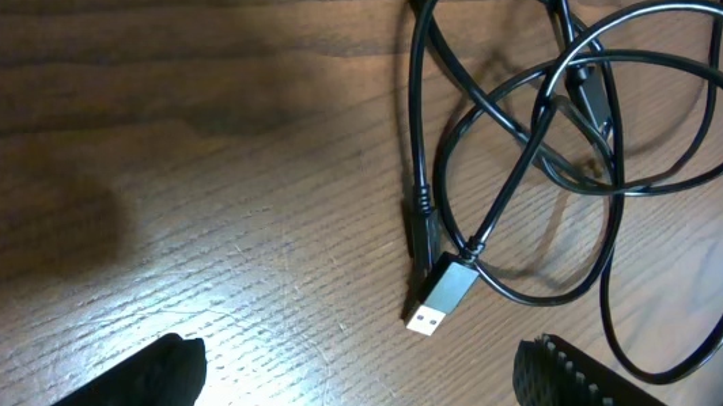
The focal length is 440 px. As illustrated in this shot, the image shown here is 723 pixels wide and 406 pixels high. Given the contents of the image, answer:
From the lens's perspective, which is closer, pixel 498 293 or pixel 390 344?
pixel 390 344

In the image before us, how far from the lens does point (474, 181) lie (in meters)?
0.182

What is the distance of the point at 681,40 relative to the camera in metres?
0.257

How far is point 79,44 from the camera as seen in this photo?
106 millimetres

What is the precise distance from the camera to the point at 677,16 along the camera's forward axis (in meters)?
0.251

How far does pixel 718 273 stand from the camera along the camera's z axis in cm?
33.4

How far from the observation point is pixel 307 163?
14.2 centimetres

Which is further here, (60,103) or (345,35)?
(345,35)

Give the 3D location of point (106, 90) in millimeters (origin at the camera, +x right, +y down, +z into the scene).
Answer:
(-64, -28, 110)

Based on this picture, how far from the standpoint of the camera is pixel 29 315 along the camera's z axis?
0.354 feet

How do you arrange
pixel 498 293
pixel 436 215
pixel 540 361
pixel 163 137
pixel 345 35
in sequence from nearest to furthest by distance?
1. pixel 540 361
2. pixel 163 137
3. pixel 345 35
4. pixel 436 215
5. pixel 498 293

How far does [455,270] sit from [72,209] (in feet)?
0.403

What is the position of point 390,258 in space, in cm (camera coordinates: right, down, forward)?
(1.1, 2.1, 16.5)

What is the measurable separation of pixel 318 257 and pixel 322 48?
0.068 m

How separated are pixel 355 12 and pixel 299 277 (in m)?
0.088

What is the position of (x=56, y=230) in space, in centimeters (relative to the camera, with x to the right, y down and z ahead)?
(-7.6, 0.7, 10.9)

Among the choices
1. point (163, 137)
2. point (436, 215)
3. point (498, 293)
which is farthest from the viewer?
point (498, 293)

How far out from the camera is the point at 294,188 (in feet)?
0.461

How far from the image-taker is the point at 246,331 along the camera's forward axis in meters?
0.138

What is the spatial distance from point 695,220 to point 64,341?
35.9 cm

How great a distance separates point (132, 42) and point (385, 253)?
0.103 m

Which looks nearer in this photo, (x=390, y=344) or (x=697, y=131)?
(x=390, y=344)

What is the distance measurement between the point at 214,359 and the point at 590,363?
104 millimetres
